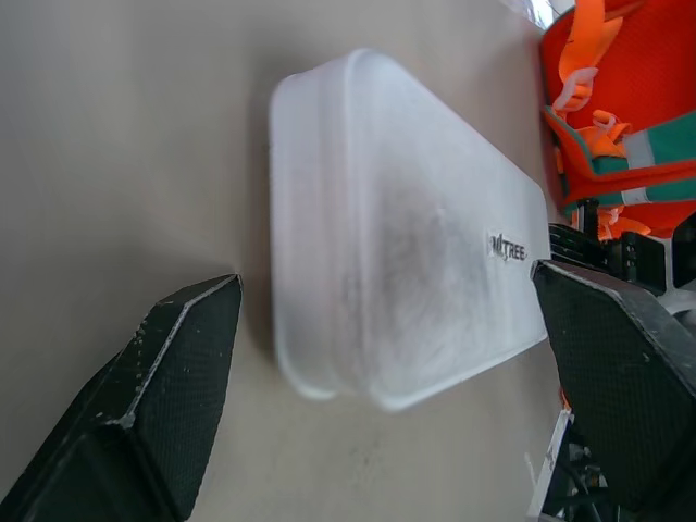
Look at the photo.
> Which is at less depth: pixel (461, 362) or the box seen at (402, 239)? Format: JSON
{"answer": "box seen at (402, 239)"}
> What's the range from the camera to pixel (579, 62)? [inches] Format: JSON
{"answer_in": 14.0}
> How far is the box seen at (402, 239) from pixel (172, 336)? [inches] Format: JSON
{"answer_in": 2.1}
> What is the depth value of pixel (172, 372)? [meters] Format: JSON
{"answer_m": 0.065}
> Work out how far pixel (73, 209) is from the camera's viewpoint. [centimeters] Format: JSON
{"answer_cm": 7.7}
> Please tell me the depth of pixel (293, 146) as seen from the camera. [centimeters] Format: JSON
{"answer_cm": 10.4}
